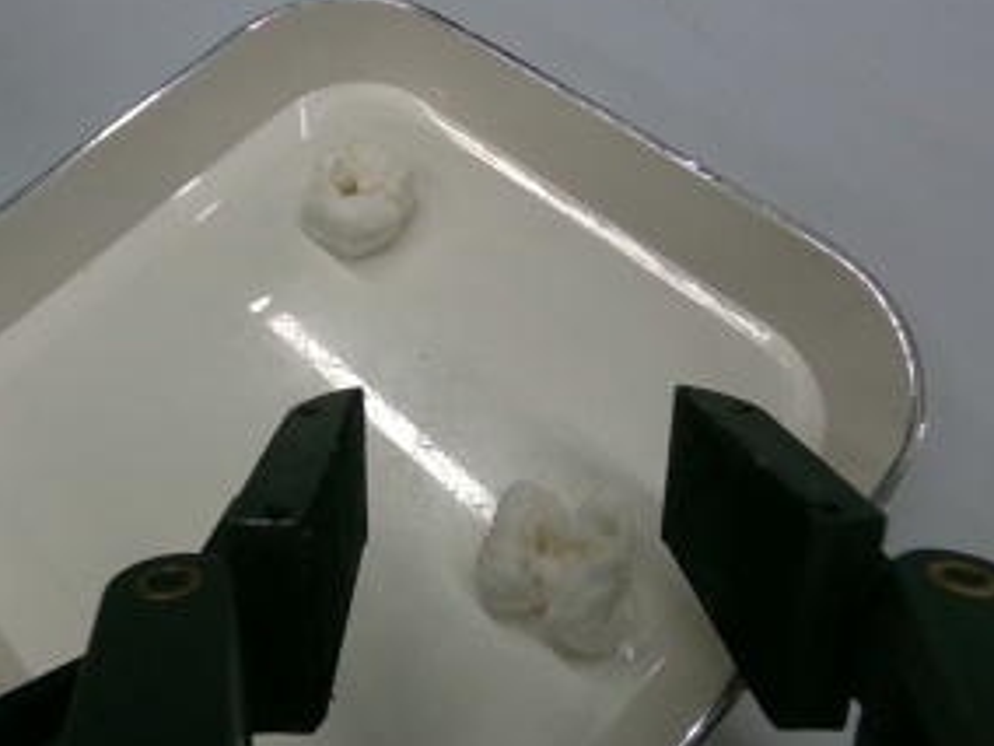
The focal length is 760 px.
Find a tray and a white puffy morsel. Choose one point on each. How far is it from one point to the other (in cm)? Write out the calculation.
Tray: pixel (29, 418), depth ≈ 14.4 cm
White puffy morsel: pixel (358, 190), depth ≈ 14.6 cm
Gap in the image plane ≈ 7.6 cm
Depth gap = 14.6 − 14.4 = 0.2 cm
Straight-line distance = √(gap in the image plane² + depth gap²) = √(7.6² + 0.2²) = 7.6 cm
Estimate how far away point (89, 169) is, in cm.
15.1
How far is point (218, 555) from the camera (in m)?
0.068
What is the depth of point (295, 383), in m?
0.140
